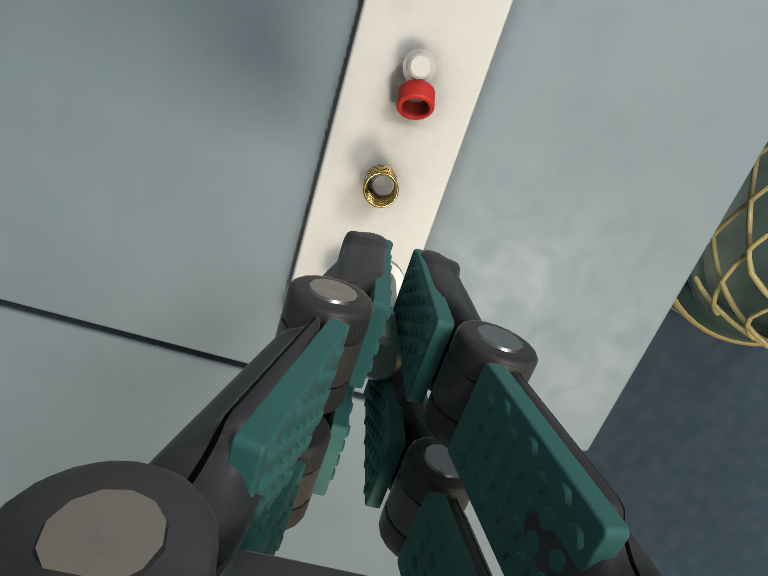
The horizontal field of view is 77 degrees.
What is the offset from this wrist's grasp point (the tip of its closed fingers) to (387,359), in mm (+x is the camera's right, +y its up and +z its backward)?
(3, -2, 6)

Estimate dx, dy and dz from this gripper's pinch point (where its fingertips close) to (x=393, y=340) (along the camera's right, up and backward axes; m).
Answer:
(0.004, 0.003, 0.006)

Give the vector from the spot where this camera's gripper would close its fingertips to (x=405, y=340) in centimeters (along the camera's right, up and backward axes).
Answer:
(0.7, 0.4, 1.6)

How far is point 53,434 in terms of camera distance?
0.339 metres

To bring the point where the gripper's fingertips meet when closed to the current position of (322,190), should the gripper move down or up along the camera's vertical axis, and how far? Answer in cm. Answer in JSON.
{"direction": "up", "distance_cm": 7.0}

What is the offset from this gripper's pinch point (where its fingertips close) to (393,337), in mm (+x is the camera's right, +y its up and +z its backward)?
(4, 3, 5)

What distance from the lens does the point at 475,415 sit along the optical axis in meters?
0.081

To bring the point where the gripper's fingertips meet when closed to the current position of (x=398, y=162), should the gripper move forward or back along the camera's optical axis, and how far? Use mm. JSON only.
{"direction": "forward", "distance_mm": 136}

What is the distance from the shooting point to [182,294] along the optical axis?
30.1 cm

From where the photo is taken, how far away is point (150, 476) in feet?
0.132

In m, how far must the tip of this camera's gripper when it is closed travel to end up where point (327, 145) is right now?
0.164

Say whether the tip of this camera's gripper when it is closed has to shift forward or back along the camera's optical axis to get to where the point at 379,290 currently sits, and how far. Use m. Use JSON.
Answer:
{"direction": "back", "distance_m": 0.031}

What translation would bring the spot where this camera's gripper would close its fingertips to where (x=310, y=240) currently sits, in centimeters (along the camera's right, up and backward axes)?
(-4.1, 4.4, -15.2)

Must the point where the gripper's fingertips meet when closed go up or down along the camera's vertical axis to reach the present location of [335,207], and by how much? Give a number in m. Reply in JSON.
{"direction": "up", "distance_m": 0.062}

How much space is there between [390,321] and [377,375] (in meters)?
0.016

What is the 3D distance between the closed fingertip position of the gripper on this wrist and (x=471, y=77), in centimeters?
17.9

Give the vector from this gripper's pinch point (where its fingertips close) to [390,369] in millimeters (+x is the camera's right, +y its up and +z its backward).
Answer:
(3, -5, 5)

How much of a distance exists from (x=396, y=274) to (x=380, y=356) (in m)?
0.053

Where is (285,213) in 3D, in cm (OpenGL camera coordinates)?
(-5.8, 4.4, -28.2)
